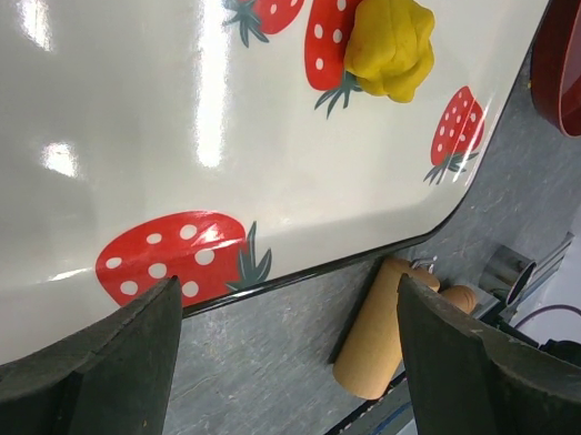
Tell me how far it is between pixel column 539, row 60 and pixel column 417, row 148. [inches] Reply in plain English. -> The Euclidean distance from pixel column 539, row 60 to pixel column 417, row 148 measures 5.3 in.
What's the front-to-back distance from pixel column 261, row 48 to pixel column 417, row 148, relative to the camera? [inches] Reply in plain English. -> From the camera, pixel column 417, row 148 is more distant than pixel column 261, row 48 by 4.4 in.
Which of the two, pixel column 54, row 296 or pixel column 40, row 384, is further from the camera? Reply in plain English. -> Depth comparison of pixel column 54, row 296 and pixel column 40, row 384: the farther is pixel column 54, row 296.
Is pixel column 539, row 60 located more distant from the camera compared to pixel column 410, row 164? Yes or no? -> yes
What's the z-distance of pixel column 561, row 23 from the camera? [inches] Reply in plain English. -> The estimated depth of pixel column 561, row 23 from the camera is 12.3 in.
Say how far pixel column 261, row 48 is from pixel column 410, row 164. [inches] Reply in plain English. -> The distance from pixel column 261, row 48 to pixel column 410, row 164 is 5.7 in.
